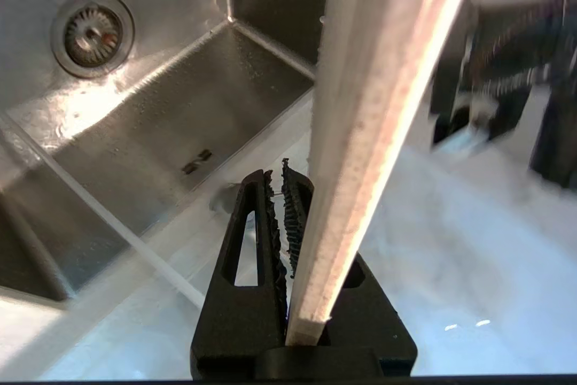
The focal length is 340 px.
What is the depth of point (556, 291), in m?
0.507
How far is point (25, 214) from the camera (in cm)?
48.0
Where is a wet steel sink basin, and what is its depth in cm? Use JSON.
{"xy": [141, 126], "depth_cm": 53.3}
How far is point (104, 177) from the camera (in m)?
0.504
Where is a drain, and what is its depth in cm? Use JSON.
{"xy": [91, 39], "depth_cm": 45.4}
